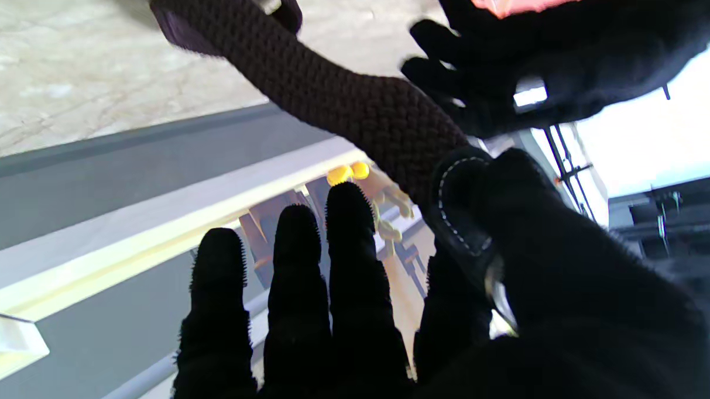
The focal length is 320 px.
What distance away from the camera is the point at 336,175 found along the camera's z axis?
520 millimetres

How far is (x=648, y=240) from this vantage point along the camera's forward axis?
12.100ft

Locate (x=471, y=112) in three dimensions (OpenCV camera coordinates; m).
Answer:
(0.073, -0.054, 0.201)

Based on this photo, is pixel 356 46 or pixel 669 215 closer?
pixel 356 46

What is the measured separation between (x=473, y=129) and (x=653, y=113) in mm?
4020

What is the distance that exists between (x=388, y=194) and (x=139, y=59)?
0.41 metres

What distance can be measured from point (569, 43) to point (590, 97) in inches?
1.52

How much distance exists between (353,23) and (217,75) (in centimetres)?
15.7

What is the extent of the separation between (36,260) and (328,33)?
356 millimetres

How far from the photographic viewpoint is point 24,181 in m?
0.30

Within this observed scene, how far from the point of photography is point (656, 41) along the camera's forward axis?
0.16 metres

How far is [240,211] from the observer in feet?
1.33

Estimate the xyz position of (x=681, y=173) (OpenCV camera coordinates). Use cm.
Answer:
(332.5, -26.6, 319.2)

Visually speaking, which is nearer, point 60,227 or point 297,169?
point 60,227

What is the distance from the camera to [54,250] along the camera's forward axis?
0.29 meters

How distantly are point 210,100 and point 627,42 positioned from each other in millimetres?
389

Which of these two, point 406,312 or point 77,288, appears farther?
point 406,312

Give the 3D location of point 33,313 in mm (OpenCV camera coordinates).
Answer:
(-276, 98, 270)

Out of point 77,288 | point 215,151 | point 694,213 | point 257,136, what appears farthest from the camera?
point 694,213

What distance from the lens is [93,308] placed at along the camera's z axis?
0.29m

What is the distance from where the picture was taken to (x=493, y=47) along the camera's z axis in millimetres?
210

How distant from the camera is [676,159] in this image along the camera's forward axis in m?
3.14

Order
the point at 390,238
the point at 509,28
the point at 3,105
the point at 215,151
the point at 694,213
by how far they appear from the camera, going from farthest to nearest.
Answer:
the point at 694,213 > the point at 390,238 > the point at 215,151 > the point at 3,105 > the point at 509,28
